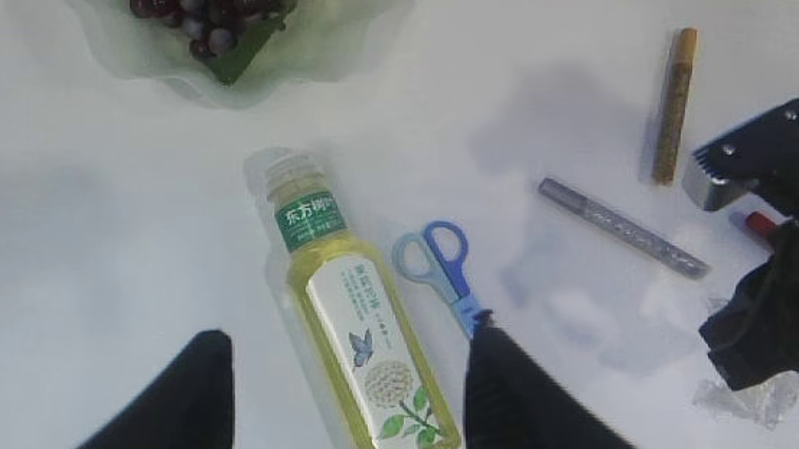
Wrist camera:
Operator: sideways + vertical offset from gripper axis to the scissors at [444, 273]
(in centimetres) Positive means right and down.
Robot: 6.9, 15.4
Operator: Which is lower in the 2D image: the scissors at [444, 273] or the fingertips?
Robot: the fingertips
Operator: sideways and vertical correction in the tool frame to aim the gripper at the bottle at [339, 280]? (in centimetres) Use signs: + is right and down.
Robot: -0.3, 12.8
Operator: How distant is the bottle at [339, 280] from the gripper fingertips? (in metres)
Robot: 0.303
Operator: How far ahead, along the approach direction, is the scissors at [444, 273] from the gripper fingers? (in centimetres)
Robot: 33.4
